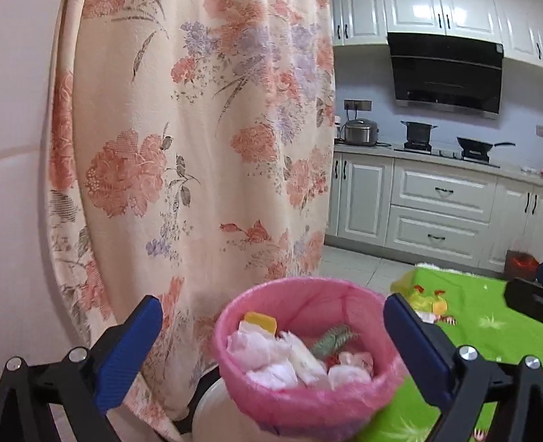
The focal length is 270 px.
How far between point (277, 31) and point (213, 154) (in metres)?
0.301

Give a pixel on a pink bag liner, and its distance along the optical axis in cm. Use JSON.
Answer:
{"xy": [309, 398], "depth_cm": 20.1}

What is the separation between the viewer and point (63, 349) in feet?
0.674

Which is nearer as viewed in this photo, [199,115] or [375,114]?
[199,115]

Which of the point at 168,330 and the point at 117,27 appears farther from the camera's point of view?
the point at 168,330

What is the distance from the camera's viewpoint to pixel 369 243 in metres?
1.896

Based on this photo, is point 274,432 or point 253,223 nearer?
point 274,432

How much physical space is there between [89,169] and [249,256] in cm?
32.1

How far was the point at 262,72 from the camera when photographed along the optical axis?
39.4cm

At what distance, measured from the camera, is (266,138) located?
43.2cm

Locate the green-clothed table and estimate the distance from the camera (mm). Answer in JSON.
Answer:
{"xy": [488, 328], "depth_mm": 334}

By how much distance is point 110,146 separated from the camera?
0.237 meters

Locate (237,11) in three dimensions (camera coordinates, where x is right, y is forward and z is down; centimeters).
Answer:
(-5.6, 34.5, -34.7)

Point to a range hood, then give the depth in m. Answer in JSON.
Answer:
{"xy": [447, 73], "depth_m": 1.456}

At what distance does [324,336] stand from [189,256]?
0.812 feet

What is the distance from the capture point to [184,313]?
1.249 feet

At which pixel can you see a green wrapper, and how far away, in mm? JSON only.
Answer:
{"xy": [333, 339], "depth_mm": 383}

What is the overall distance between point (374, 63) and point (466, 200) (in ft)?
4.589

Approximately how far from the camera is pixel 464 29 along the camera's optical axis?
116.2 centimetres

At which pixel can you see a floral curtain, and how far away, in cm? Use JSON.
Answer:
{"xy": [196, 132], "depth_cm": 36.2}

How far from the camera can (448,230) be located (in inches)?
59.98

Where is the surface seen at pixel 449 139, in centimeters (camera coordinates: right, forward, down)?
(144.6, 177.2, -66.2)
